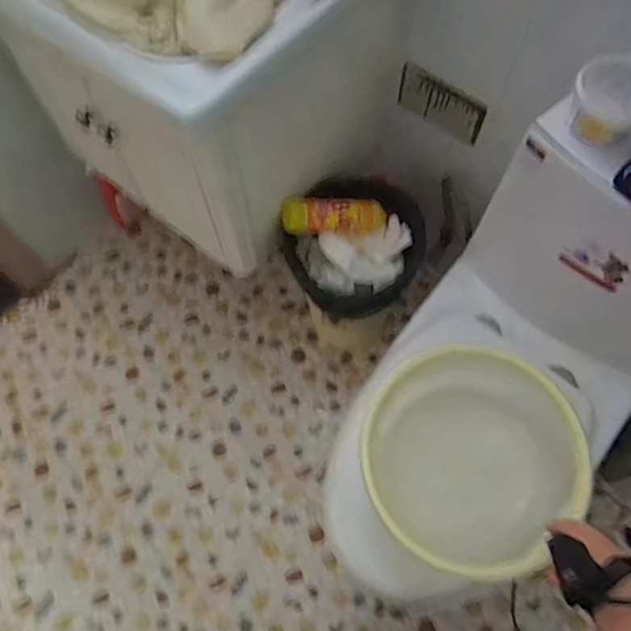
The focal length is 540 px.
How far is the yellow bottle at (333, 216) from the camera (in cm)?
100.3
